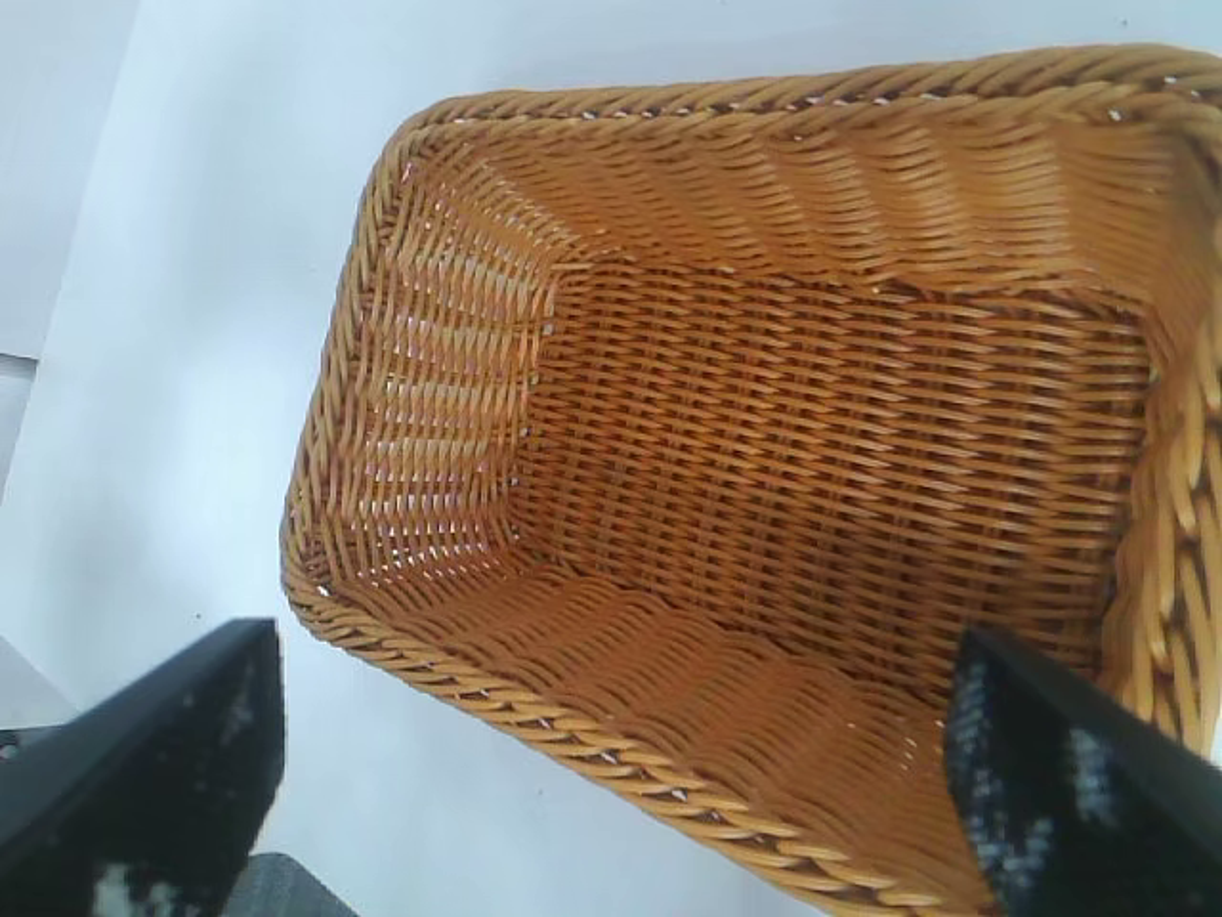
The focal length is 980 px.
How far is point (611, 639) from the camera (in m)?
0.31
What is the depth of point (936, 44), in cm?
31.9
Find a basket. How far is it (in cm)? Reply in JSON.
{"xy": [732, 390], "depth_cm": 33.9}
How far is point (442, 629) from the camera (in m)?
0.31
